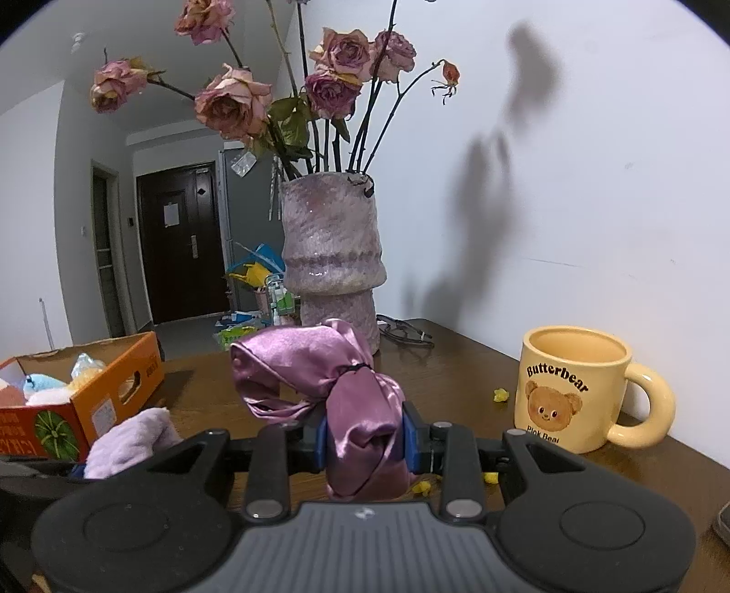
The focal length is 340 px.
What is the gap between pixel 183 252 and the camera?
4.103 meters

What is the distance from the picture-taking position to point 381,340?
0.517 meters

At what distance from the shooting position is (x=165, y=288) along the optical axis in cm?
411.8

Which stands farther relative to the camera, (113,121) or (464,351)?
(113,121)

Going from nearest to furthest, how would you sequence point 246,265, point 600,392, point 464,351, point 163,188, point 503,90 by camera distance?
point 600,392, point 503,90, point 464,351, point 246,265, point 163,188

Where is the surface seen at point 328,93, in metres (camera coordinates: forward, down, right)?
(0.278, -0.236, -0.038)

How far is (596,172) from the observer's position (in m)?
0.245

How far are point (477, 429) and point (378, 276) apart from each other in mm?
230

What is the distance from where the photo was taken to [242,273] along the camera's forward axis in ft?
8.698

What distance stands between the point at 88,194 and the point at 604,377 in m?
3.818

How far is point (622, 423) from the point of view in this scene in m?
0.235

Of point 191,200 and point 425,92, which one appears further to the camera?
point 191,200

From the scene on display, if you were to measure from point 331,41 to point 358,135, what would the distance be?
128 mm

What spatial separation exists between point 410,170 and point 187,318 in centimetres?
455.4

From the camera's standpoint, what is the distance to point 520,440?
8.3cm

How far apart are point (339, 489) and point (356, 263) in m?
0.320

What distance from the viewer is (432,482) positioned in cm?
21.3

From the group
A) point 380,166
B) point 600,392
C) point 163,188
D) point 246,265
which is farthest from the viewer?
point 163,188

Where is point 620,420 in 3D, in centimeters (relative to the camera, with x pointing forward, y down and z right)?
(24.1, 8.4, 23.5)

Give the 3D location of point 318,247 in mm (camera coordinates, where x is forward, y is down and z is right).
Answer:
(388, -96, -56)

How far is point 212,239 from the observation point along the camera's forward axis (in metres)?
4.216

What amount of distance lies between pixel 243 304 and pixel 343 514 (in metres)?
2.988

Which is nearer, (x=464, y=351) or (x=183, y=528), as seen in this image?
(x=183, y=528)
